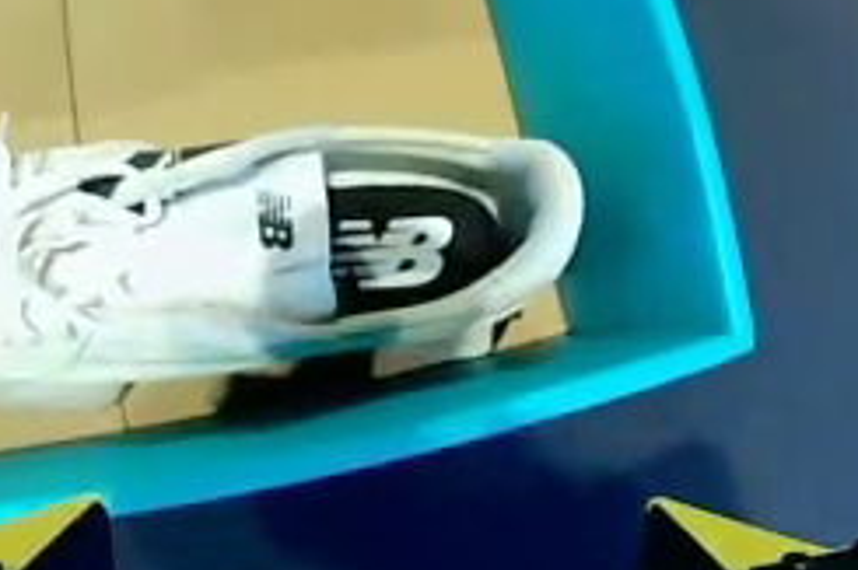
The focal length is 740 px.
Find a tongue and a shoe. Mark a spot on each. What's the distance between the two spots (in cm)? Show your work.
Tongue: pixel (239, 243), depth ≈ 22.7 cm
Shoe: pixel (61, 278), depth ≈ 23.3 cm
Difference in the image plane ≈ 6.5 cm
Depth difference = 23.3 - 22.7 = 0.6 cm
Distance = √(difference in the image plane² + depth difference²) = √(6.5² + 0.6²) = 6.5 cm
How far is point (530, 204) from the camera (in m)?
0.24
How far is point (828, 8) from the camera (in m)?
0.41
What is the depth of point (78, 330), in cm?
23.3
